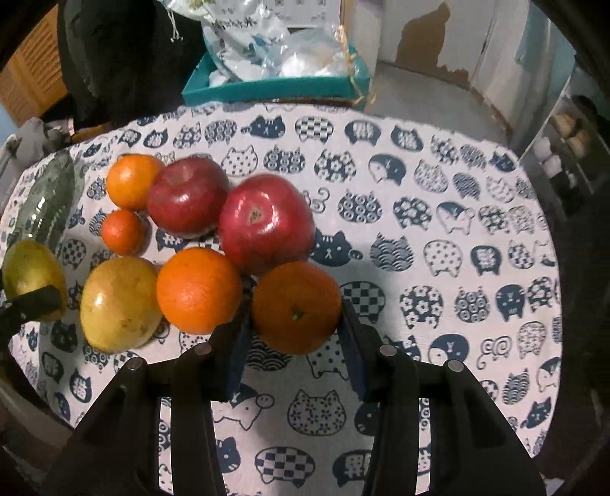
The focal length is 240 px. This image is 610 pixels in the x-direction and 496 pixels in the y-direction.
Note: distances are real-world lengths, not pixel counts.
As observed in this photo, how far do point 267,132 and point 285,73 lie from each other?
0.230m

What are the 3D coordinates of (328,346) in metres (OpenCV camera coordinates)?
(0.025, 0.073, 0.162)

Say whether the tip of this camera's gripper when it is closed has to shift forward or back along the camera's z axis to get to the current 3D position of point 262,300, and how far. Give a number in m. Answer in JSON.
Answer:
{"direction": "back", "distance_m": 0.030}

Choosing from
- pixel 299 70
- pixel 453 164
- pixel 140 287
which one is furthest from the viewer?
pixel 299 70

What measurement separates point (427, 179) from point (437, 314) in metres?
0.137

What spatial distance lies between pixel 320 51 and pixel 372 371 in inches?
18.91

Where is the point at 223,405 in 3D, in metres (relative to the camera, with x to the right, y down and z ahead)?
(-0.052, 0.116, 0.137)

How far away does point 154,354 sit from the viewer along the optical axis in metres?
0.157

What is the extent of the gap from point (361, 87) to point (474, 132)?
950mm

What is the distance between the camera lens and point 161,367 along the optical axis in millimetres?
65

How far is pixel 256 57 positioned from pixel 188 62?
201mm

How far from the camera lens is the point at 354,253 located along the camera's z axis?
0.636ft

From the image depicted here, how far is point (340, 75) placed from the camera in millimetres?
334

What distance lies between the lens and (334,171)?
22.2cm

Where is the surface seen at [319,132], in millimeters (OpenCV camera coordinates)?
(26, -123, 231)

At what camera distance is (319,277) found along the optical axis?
0.338 feet

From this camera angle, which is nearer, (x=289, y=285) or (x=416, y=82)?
(x=289, y=285)

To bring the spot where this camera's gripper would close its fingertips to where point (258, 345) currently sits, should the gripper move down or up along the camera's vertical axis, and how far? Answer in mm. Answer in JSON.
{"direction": "down", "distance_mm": 37}

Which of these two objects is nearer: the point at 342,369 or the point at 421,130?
the point at 342,369

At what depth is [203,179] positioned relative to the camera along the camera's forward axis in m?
0.159

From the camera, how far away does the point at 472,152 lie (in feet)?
0.698

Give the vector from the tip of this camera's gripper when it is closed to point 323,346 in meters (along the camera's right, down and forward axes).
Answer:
(0.020, 0.037, 0.033)

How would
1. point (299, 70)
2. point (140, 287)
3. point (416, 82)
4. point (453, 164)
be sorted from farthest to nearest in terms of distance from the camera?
1. point (416, 82)
2. point (299, 70)
3. point (453, 164)
4. point (140, 287)

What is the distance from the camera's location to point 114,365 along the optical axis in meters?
0.146

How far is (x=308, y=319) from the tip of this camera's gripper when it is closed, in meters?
0.038

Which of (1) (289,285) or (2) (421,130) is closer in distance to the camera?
(1) (289,285)

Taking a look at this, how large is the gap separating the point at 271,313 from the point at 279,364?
0.085 meters
